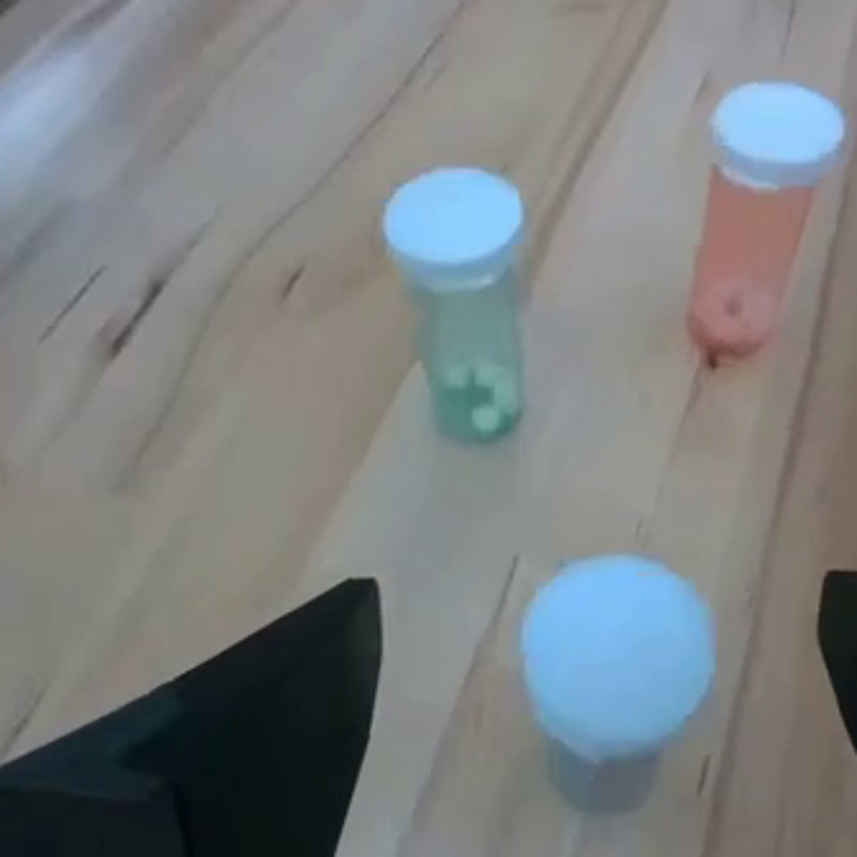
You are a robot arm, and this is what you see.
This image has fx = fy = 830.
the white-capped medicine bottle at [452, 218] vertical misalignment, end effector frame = Up by 4.7 cm.
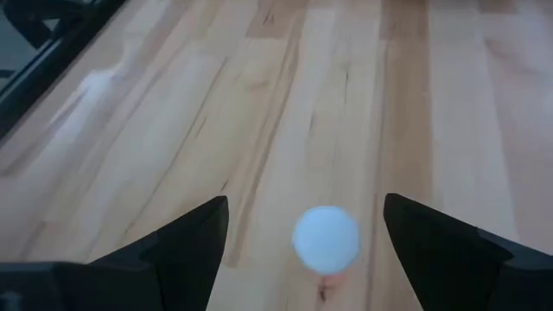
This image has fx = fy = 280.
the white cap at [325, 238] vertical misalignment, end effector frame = Down by 1.1 cm.
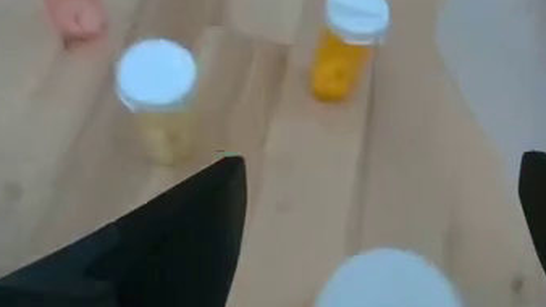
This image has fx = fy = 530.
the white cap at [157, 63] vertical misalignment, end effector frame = Up by 0.1 cm.
